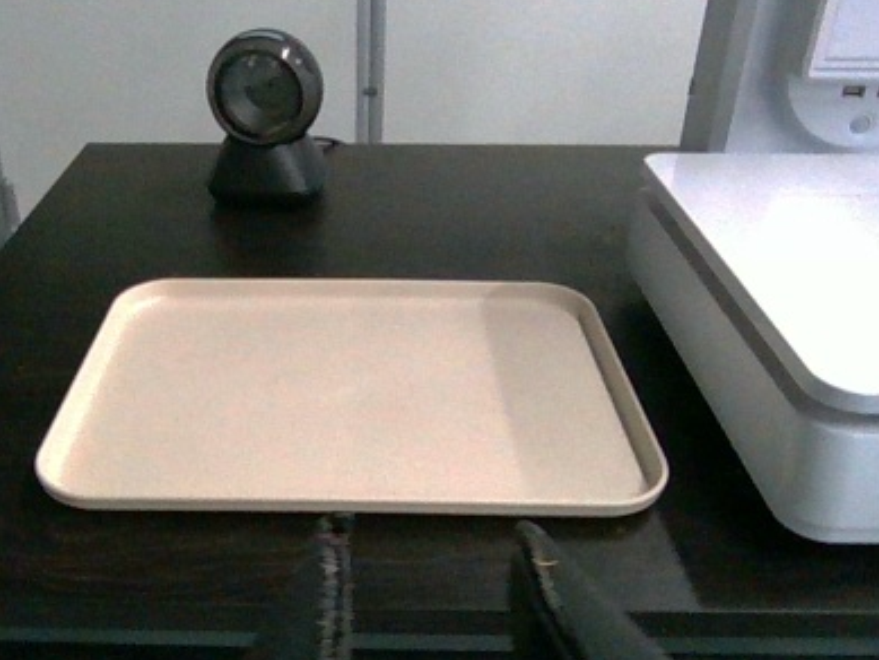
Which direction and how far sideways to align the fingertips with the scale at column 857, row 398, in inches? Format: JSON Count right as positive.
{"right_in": 7.5}
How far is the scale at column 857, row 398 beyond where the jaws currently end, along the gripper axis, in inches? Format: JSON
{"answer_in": 8.6}
